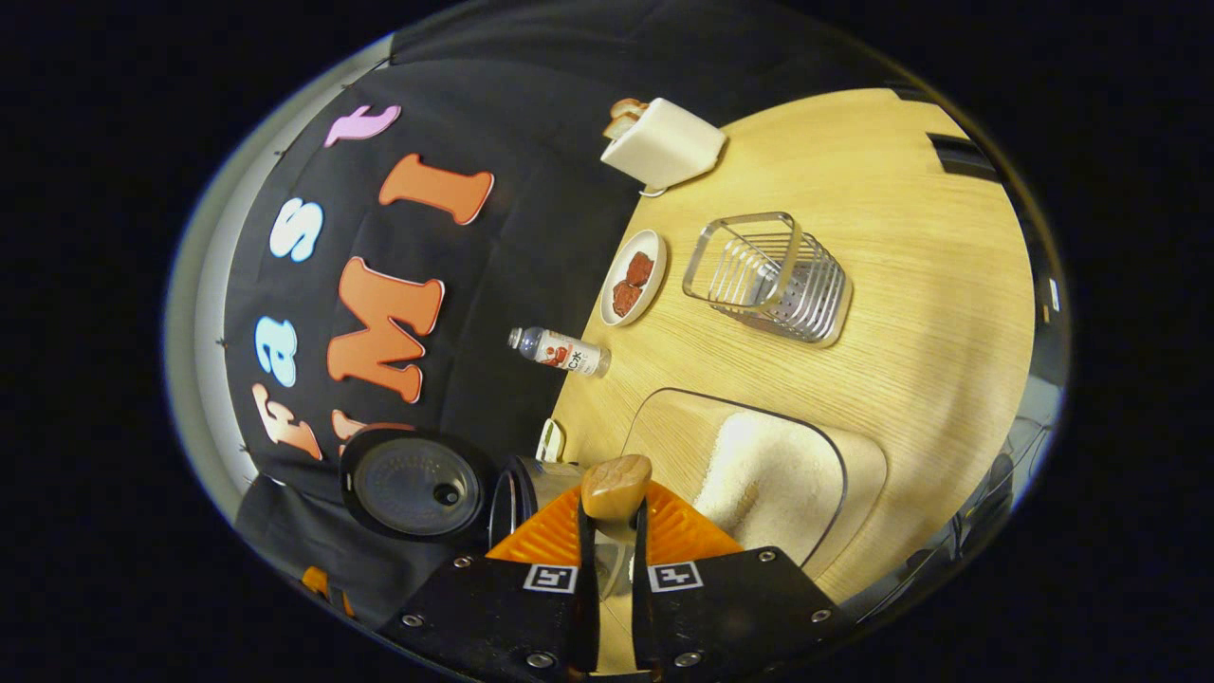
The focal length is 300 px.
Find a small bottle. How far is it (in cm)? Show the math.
Location: (560, 351)
Edge pixels: (509, 336), (607, 365)
Span in pixels = sqrt((607 - 509)**2 + (365 - 336)**2) = 102 px
Actual span ~ 18.7 cm
Distance from the camera = focal length * actual span / span in pixels = 300 * 18.7 / 102 = 55.0 cm
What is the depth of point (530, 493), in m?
0.267
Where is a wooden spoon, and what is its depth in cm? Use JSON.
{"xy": [616, 484], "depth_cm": 10.4}
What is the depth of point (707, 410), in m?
0.307
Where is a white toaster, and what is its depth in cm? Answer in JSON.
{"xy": [664, 143], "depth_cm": 36.0}
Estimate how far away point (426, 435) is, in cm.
34.8
